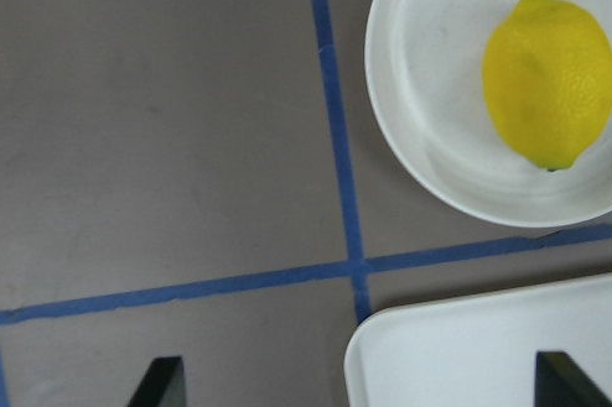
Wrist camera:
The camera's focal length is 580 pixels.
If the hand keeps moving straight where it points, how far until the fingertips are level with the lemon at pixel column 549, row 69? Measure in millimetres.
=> 130
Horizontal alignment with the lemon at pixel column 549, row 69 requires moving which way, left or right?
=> right
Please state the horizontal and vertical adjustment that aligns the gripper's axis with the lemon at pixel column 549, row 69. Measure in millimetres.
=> 102 to the right, 89 up
